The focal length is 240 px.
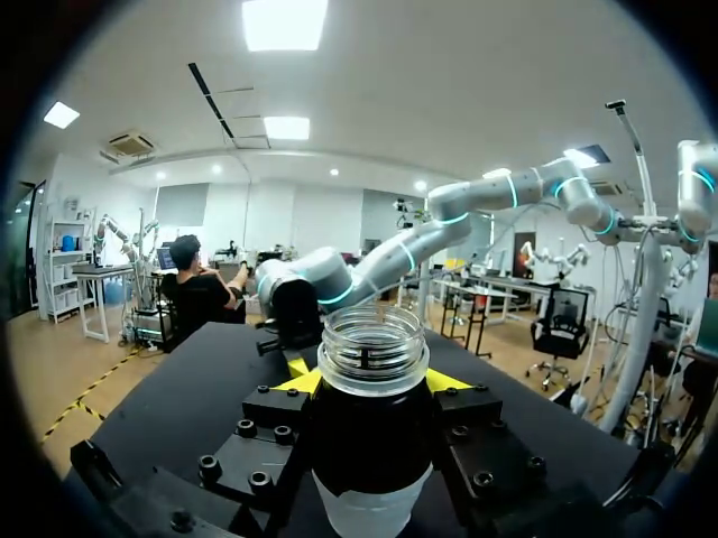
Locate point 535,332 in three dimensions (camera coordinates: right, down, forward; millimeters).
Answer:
(1463, 481, 1647)

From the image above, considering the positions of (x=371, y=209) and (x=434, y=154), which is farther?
(x=371, y=209)

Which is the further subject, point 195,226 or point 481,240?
point 481,240

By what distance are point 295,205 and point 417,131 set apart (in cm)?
308.0

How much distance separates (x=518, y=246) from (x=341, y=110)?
490.5 centimetres

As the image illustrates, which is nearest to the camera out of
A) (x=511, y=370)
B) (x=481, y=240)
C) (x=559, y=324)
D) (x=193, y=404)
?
(x=193, y=404)

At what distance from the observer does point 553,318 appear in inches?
60.93

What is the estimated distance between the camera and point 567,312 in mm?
1485

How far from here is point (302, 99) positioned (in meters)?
1.901

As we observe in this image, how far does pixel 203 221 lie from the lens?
13.913 ft

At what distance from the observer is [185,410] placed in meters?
0.226

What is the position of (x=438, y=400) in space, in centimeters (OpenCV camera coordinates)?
(2.8, 4.9, 8.1)

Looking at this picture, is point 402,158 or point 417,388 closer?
point 417,388

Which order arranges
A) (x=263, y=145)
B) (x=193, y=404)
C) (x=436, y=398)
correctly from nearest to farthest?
1. (x=436, y=398)
2. (x=193, y=404)
3. (x=263, y=145)

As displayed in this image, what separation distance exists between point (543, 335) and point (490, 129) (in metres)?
2.384

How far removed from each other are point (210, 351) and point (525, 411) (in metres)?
0.637

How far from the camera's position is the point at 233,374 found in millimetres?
368

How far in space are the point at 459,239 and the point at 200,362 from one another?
705mm

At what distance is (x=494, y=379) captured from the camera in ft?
1.308

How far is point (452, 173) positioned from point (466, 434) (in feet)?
15.759

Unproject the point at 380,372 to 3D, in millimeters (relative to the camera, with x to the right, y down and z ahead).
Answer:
(5, 36, 84)

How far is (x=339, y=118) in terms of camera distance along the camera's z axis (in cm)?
241.9

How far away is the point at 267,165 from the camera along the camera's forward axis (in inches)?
146.60
